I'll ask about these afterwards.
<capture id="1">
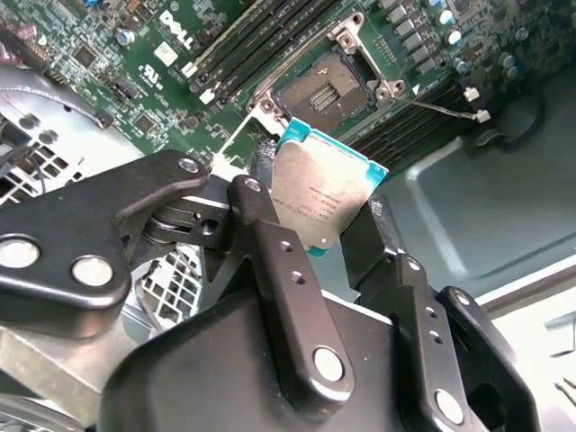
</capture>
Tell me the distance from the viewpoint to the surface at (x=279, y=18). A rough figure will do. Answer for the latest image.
about 232 mm
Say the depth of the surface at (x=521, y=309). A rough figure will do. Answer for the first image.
about 173 mm
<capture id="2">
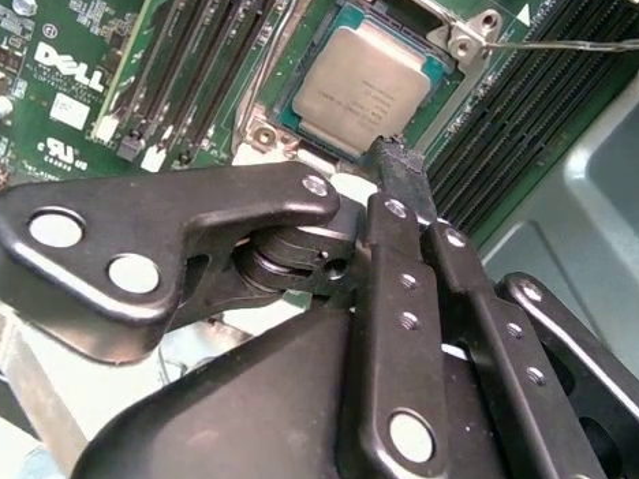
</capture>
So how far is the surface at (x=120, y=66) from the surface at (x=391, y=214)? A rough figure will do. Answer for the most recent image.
about 109 mm
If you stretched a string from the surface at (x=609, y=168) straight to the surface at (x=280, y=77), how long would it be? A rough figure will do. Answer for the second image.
about 135 mm
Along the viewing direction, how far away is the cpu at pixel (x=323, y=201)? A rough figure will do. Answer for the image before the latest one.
about 148 mm
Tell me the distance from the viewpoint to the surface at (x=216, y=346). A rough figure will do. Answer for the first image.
about 62 mm
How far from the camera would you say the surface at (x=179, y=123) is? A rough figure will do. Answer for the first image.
about 279 mm
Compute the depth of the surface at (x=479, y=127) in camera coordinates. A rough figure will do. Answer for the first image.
about 274 mm
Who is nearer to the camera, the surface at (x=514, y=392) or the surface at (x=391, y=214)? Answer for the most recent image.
the surface at (x=514, y=392)
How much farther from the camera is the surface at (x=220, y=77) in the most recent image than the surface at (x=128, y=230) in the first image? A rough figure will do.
123 mm
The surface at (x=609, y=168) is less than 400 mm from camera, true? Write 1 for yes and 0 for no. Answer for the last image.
1
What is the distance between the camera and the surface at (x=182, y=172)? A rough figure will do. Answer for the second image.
about 96 mm
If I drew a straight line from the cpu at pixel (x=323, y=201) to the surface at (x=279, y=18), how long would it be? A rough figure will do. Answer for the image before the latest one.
about 150 mm
